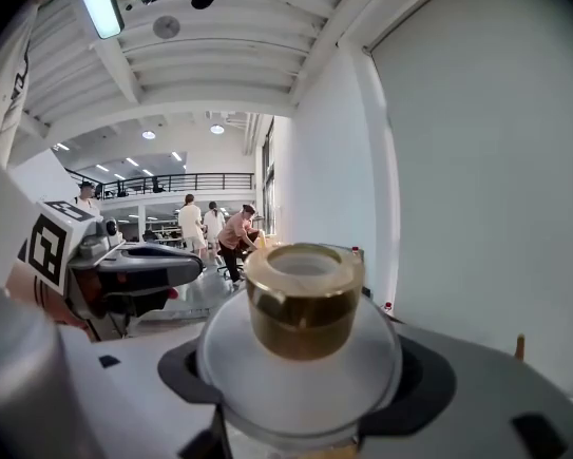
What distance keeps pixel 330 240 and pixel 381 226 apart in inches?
19.49

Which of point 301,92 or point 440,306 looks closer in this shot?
point 440,306

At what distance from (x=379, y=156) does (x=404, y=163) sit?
15.6 cm

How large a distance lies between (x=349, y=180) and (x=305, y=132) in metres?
1.077

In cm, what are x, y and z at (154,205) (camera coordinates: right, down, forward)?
(-626.5, -122.8, 646.2)

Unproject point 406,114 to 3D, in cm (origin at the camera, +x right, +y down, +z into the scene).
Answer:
(68.6, -69.4, 68.1)

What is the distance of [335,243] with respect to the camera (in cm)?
118.4

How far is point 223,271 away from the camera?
345.3 centimetres

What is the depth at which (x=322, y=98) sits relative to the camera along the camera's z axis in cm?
125.7

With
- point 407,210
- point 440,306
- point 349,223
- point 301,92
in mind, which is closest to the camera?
point 440,306

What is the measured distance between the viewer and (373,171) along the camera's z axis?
2.561 ft

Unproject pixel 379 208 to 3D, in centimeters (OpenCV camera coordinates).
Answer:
(50.2, -12.1, 78.4)

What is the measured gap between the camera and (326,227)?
1.314 m

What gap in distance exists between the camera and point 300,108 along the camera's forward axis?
179.8 centimetres

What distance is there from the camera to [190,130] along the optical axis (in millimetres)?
6163

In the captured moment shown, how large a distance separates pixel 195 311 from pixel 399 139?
2.441 m

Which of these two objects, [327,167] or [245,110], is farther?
[245,110]

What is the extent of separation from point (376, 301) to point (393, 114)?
1.162 metres

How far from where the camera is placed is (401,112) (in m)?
0.713

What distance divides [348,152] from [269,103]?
1.509 m

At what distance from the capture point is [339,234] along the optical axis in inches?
44.19

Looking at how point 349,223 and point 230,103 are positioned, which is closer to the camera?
point 349,223

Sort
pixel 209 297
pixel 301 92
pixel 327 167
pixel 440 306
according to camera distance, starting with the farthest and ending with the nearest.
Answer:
pixel 209 297, pixel 301 92, pixel 327 167, pixel 440 306
